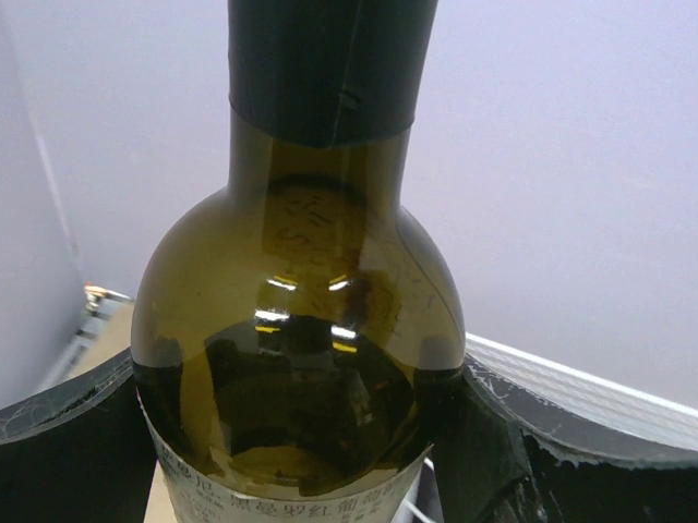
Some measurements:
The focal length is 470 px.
**Question:** Need depth of the surface at (x=23, y=352) from the camera.
**Answer:** 45.4 cm

**Question:** distance from camera to the surface at (x=256, y=479)?
**Answer:** 8.5 cm

**Question:** Which is nearer to us in this shot, the surface at (x=690, y=28) or the surface at (x=659, y=257)?
**Answer:** the surface at (x=690, y=28)

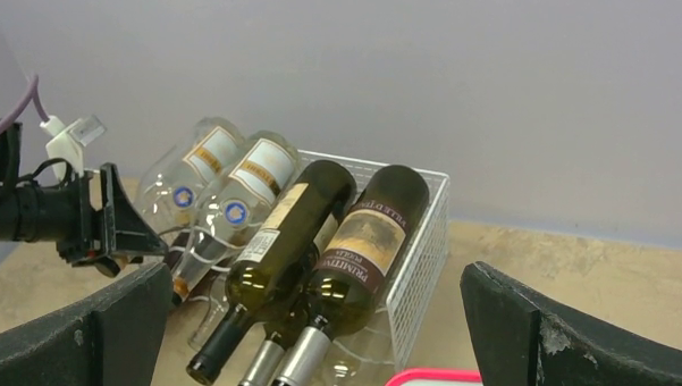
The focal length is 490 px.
**Question:** Need depth of the surface at (x=653, y=350) from the camera.
**Answer:** 8.3 cm

**Question:** distance from camera to the surface at (x=529, y=40)?
**Answer:** 55.1 cm

**Question:** Which is nearer to us in this shot, the surface at (x=13, y=341) or the surface at (x=679, y=261)?
**Answer:** the surface at (x=13, y=341)

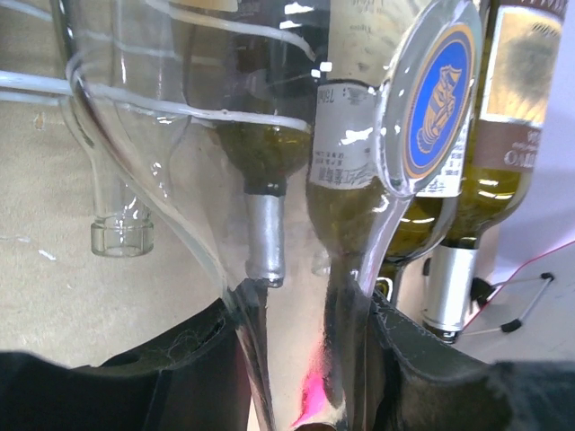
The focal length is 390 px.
**Question:** Need depth of the surface at (x=181, y=374) from the camera.
**Answer:** 6.7 cm

**Question:** distance from camera to the surface at (x=13, y=163)?
**Answer:** 21.1 cm

**Question:** Which is nearer to us in this shot, the surface at (x=396, y=251) or the surface at (x=137, y=287)?
**Answer:** the surface at (x=396, y=251)

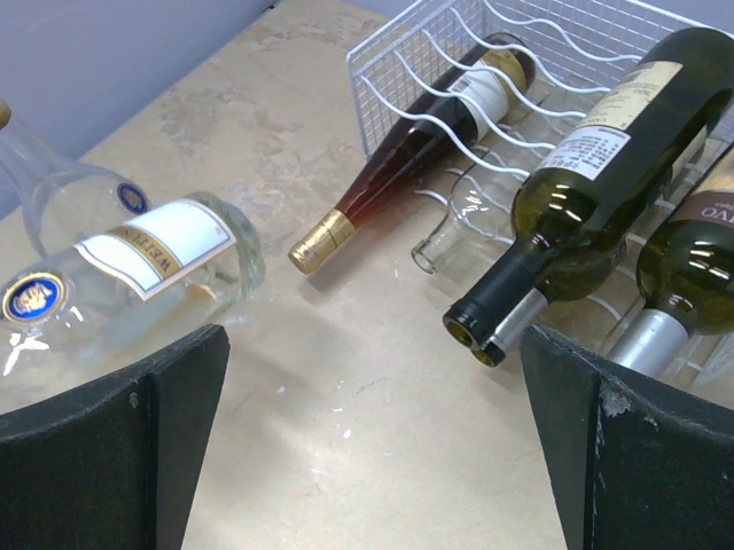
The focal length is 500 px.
**Question:** Need depth of the surface at (x=385, y=317) from the camera.
**Answer:** 45.9 cm

**Question:** distance from camera to the surface at (x=106, y=519)?
**Answer:** 8.4 cm

**Question:** Which is nearer to us in this shot, the surface at (x=526, y=368) or the surface at (x=517, y=56)?
**Answer:** the surface at (x=526, y=368)

